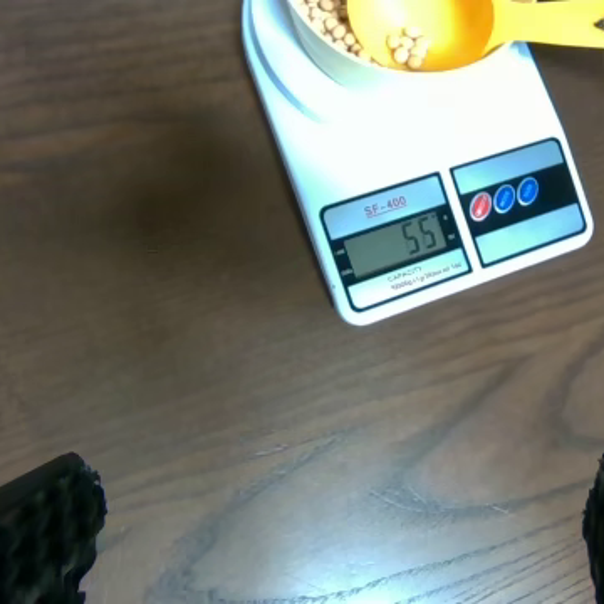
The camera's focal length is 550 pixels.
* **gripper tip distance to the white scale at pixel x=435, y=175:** 217 mm.
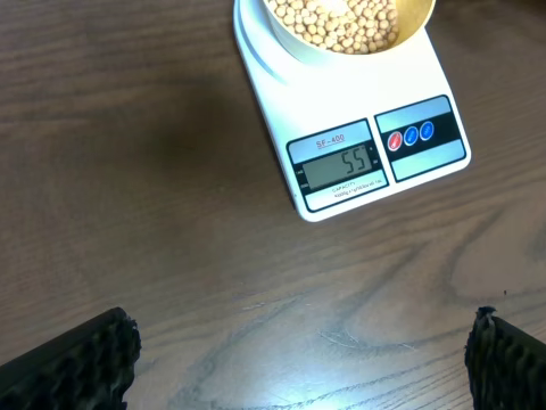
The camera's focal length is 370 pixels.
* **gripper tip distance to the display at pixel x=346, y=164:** 198 mm.
